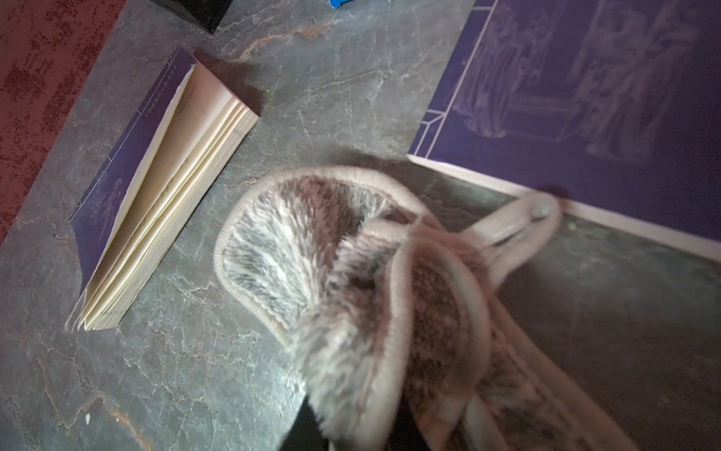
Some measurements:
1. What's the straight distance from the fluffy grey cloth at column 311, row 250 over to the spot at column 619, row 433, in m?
0.103 meters
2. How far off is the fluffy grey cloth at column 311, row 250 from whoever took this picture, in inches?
3.7 inches from the camera.
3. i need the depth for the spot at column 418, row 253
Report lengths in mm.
Looks like 82 millimeters.
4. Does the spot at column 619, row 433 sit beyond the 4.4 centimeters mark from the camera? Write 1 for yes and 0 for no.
1
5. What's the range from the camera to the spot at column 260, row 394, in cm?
It's about 13.2 centimeters away.
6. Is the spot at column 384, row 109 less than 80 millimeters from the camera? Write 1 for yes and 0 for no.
0
